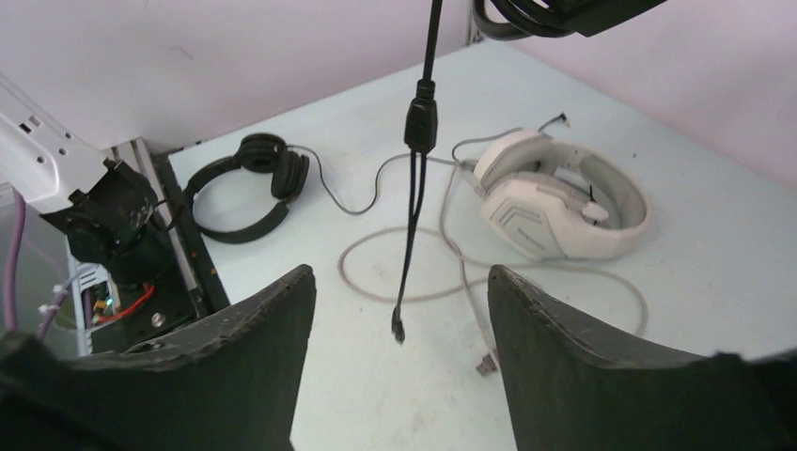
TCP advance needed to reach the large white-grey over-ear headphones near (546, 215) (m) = 0.20
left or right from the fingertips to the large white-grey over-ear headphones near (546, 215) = right
